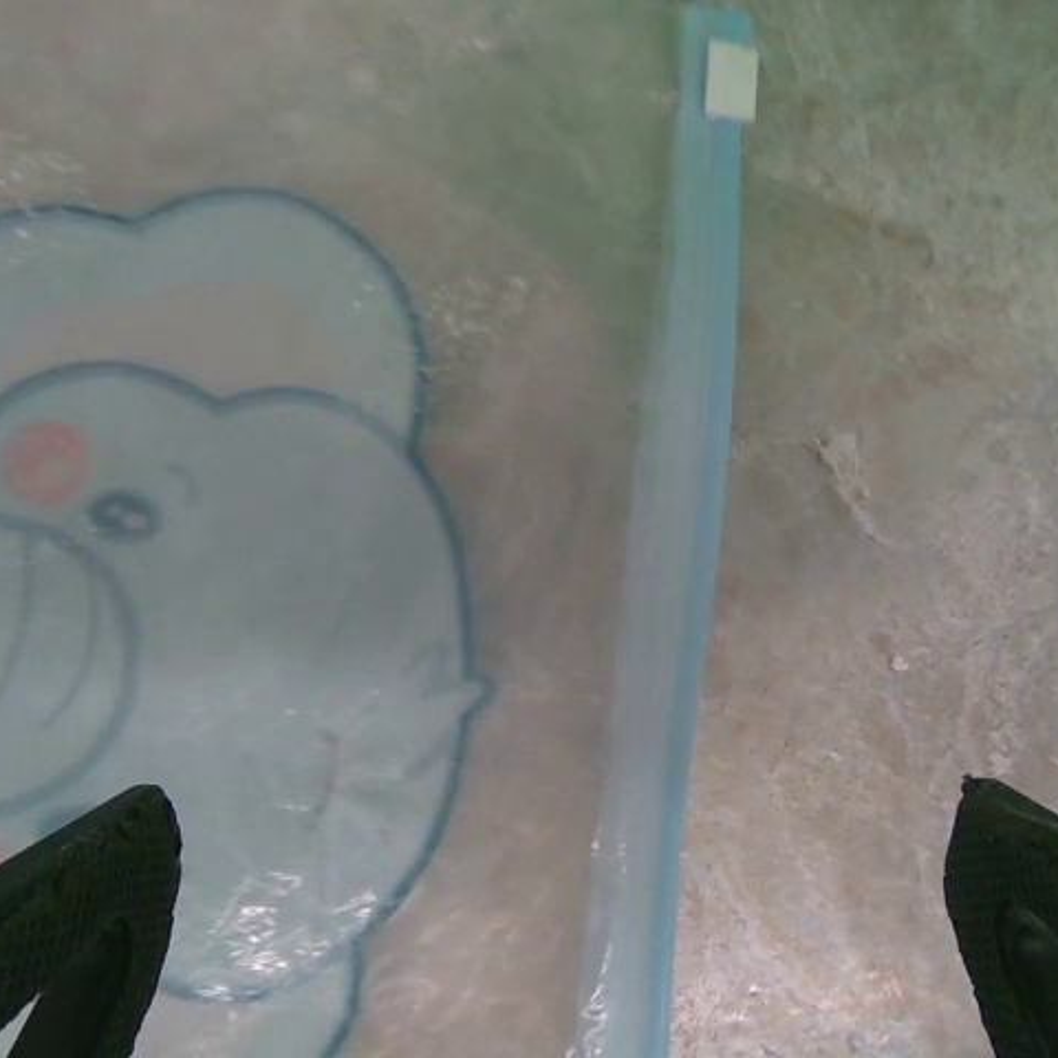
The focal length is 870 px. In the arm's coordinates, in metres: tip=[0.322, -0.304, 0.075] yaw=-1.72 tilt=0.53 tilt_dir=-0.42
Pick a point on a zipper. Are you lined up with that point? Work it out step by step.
Zipper: pixel (666, 552)
Going straight down, the gripper lands at: (507, 719)
Offset right in the image: about 0.031 m
Offset up in the image: about 0.031 m
Image right, in the arm's axes = (cos(yaw), sin(yaw)) = (cos(-1.72), sin(-1.72)) = (-0.149, -0.989)
Image up, in the arm's axes = (-sin(yaw), cos(yaw)) = (0.989, -0.149)
Move = offset right * image right + offset up * image up = 0.031 * (-0.149, -0.989) + 0.031 * (0.989, -0.149) = (0.026, -0.035) m
Target = tip + move = (0.322, -0.304) + (0.026, -0.035) = (0.348, -0.339) m
Length of the move = sqrt(0.026^2 + (-0.035)^2) = 0.044 m
Lined up (within 0.02 m)? 0.044 >= 0.02, so no
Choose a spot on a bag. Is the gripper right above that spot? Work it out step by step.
Bag: pixel (137, 552)
Going straight down, the gripper lands at: (507, 719)
Offset right in the image: about -0.068 m
Offset up in the image: about 0.032 m
Image right, in the arm's axes = (cos(yaw), sin(yaw)) = (cos(-1.72), sin(-1.72)) = (-0.149, -0.989)
Image up, in the arm's axes = (-sin(yaw), cos(yaw)) = (0.989, -0.149)
Move = offset right * image right + offset up * image up = -0.068 * (-0.149, -0.989) + 0.032 * (0.989, -0.149) = (0.042, 0.062) m
Target = tip + move = (0.322, -0.304) + (0.042, 0.062) = (0.364, -0.242) m
Length of the move = sqrt(0.042^2 + 0.062^2) = 0.075 m
Lined up (within 0.02 m)? 0.075 >= 0.02, so no
